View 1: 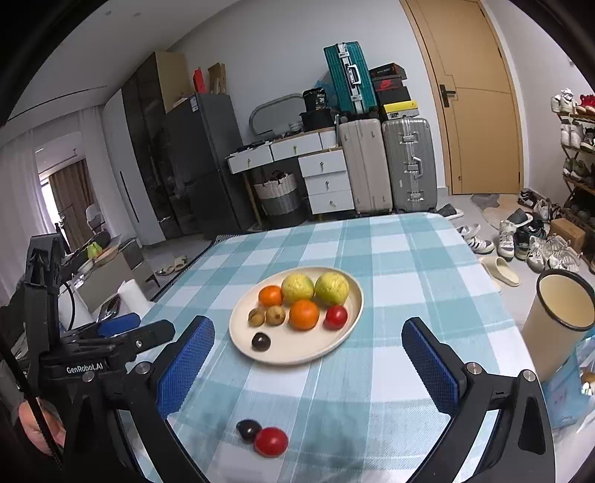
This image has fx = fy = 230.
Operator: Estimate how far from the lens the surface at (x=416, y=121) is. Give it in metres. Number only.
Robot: 1.24
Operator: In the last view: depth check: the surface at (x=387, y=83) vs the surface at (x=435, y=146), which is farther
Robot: surface at (x=435, y=146)
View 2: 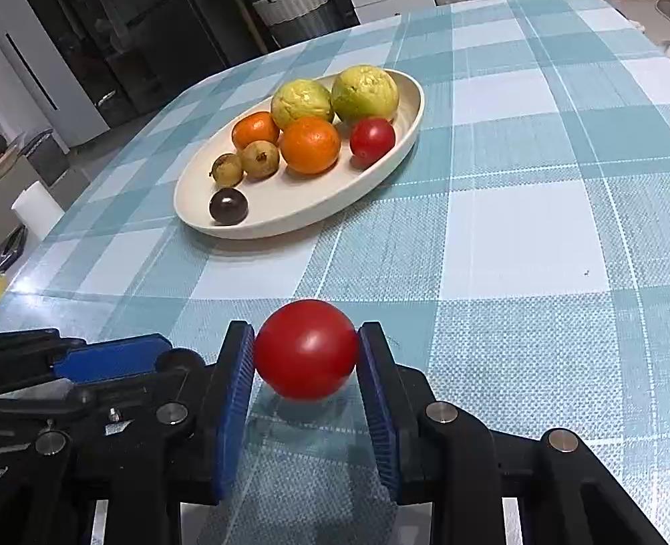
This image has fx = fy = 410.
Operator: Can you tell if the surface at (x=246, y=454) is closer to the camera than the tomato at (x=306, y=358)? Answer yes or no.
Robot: no
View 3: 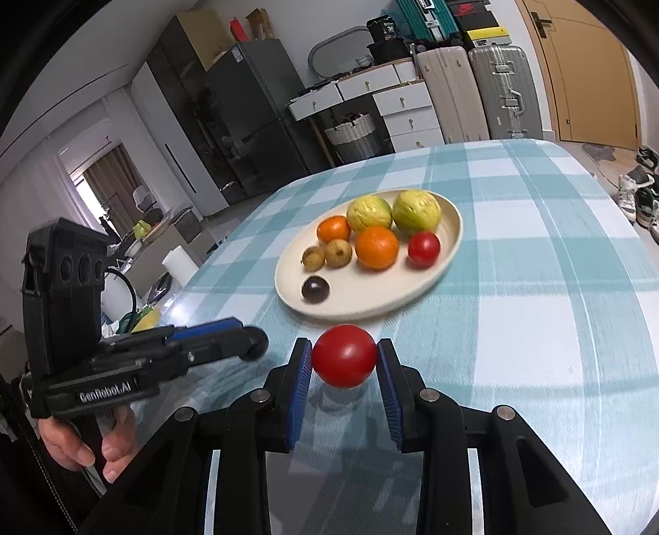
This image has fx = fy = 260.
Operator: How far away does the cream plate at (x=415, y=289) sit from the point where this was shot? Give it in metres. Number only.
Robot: 0.17
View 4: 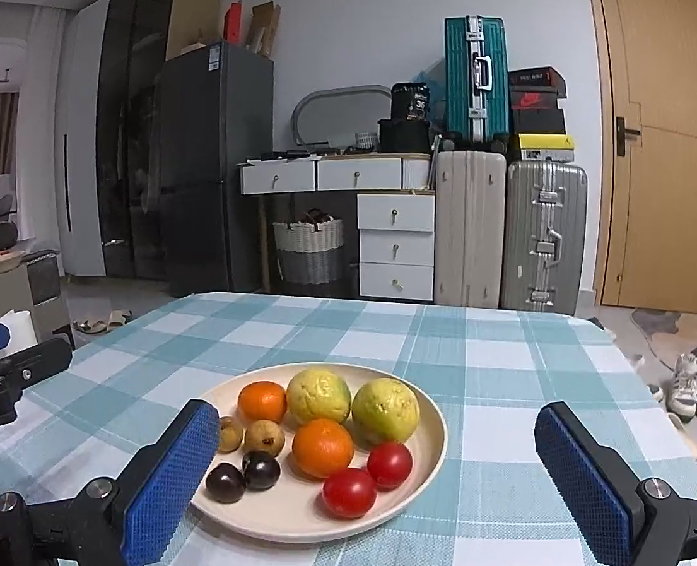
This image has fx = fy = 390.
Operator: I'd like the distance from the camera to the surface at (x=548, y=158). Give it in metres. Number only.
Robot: 1.53
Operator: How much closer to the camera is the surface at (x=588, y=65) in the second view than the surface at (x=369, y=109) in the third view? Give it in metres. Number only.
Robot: 1.41
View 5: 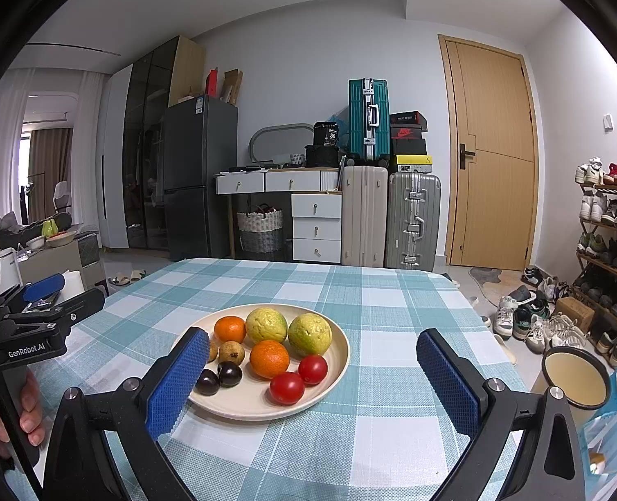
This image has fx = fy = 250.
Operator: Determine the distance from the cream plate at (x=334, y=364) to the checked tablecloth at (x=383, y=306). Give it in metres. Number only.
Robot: 0.18
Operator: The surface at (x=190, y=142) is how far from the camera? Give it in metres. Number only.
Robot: 1.82
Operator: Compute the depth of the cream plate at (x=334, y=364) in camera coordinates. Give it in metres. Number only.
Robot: 0.25
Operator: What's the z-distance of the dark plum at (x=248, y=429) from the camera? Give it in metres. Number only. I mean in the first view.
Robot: 0.17
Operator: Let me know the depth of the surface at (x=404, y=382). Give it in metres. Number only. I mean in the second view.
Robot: 0.09
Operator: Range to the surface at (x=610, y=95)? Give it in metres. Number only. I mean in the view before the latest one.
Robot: 1.64
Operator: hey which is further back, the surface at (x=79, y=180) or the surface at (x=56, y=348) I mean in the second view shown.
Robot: surface at (x=79, y=180)
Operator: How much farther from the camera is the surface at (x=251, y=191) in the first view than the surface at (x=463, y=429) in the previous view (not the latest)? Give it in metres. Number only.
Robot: 1.73
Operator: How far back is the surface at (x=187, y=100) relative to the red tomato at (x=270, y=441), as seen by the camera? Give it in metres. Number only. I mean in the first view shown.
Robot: 1.37
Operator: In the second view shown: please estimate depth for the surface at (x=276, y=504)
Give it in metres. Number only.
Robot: 0.14
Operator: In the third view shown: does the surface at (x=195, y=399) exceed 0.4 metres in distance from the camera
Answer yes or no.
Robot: no
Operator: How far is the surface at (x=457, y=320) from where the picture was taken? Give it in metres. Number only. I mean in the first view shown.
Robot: 0.25
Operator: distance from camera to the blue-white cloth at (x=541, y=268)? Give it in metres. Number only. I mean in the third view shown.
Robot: 0.16
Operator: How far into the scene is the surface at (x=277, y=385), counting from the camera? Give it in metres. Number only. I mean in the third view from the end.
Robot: 0.08
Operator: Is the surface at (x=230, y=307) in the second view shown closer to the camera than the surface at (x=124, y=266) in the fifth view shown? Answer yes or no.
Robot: yes
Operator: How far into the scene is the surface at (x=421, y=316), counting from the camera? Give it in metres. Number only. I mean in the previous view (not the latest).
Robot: 0.54
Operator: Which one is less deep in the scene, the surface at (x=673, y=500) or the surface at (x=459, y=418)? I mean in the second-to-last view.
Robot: surface at (x=673, y=500)
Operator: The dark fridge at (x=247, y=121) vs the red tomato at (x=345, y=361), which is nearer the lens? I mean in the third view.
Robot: red tomato
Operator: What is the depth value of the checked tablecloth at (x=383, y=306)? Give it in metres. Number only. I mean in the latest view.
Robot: 0.39
